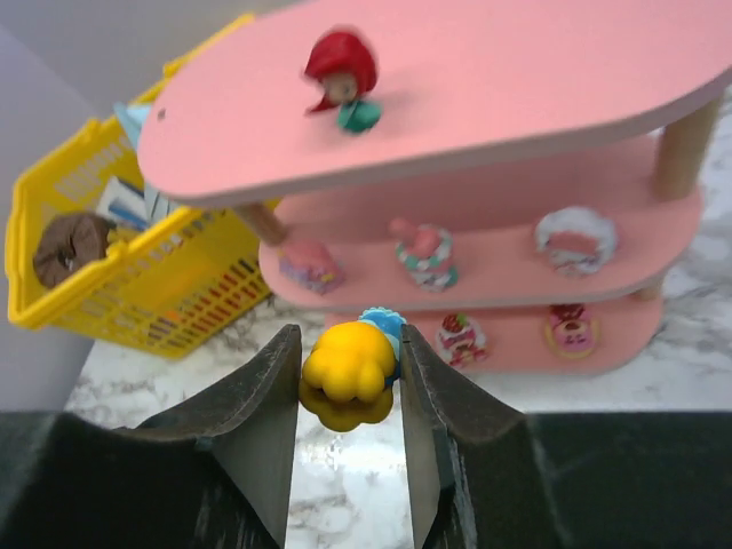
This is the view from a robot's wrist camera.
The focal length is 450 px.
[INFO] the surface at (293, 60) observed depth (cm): 31.4
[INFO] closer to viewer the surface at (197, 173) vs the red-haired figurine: red-haired figurine
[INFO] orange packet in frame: N
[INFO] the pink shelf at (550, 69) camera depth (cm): 22.5
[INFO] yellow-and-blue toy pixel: (347, 387)
